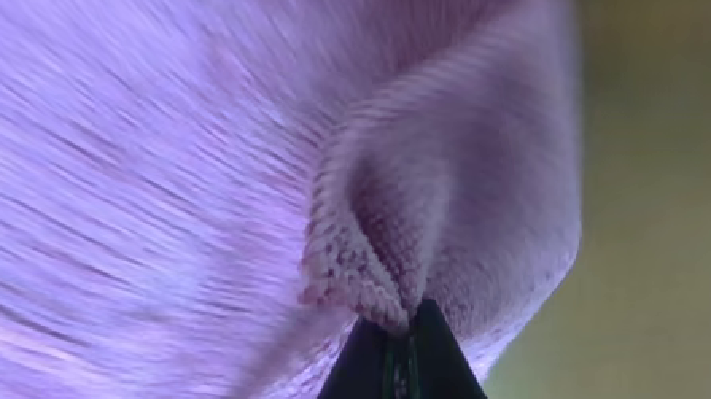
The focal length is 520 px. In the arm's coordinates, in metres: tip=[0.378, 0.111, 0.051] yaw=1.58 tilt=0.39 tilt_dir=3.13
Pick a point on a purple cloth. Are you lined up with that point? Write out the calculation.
Purple cloth: pixel (233, 113)
Where the gripper would land: (392, 258)
Error right in the picture ≈ -0.049 m
Error up in the picture ≈ 0.043 m
Picture right, in the arm's axes = (cos(yaw), sin(yaw)) = (cos(1.58), sin(1.58)) = (-0.009, 1.000)
Picture up, in the arm's axes = (-sin(yaw), cos(yaw)) = (-1.000, -0.009)
Move = error right × picture right + error up × picture up = -0.049 × (-0.009, 1.000) + 0.043 × (-1.000, -0.009) = (-0.043, -0.049) m
Target = tip + move = (0.378, 0.111) + (-0.043, -0.049) = (0.335, 0.062) m
Length of the move = √((-0.043)² + (-0.049)²) = 0.065 m
Lined up (within 0.02 m)? 0.065 ≥ 0.02, so no
